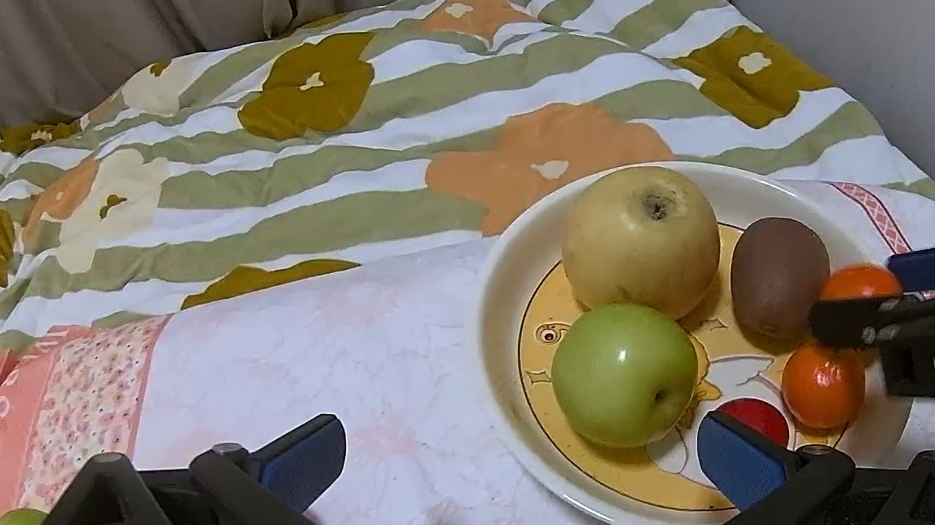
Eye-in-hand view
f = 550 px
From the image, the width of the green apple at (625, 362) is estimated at 53 mm.
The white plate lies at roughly 270 mm from the camera.
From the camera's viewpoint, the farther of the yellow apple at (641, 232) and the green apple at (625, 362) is the yellow apple.
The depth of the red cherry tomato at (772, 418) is 195 mm.
